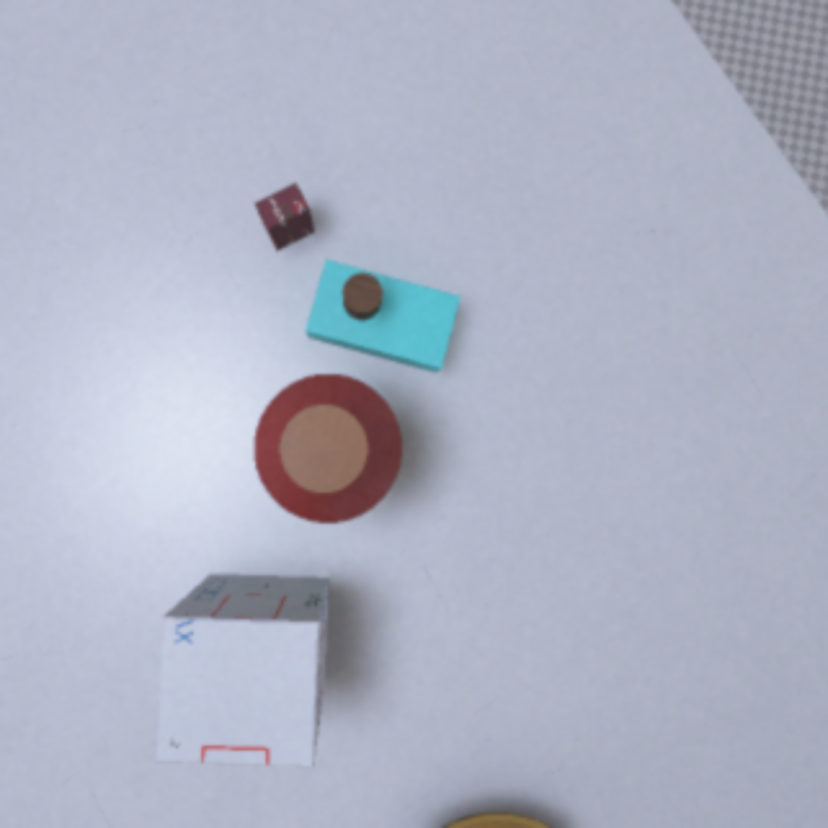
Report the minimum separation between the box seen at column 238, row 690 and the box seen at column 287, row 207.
0.166 metres
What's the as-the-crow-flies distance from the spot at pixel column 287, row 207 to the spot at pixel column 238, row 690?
0.213 metres
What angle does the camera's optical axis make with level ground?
86 degrees
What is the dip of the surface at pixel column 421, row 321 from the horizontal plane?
0 degrees
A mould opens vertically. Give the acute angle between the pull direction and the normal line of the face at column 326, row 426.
0 degrees
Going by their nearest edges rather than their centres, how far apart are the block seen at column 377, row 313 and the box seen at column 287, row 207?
0.021 metres
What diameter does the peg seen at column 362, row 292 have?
0.019 metres
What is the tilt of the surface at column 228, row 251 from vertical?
90 degrees
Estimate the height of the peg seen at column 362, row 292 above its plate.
0.030 metres
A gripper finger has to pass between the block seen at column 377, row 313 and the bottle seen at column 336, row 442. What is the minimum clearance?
0.021 metres
